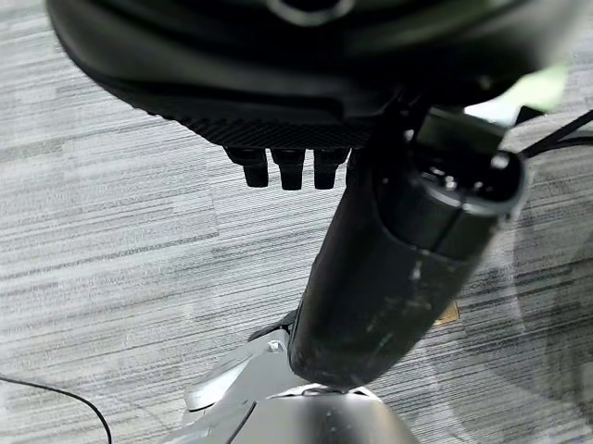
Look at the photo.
In this picture, how far from the camera is pixel (93,179)?
~25.2in.
Could you check if pixel (293,270) is closer to the camera than 40in? Write 1 for yes and 0 for no.
1
At what distance from the camera does pixel (508,244) appear?
~25.8in.
Compute the depth of pixel (111,329) in camera coordinates.
~23.3in.
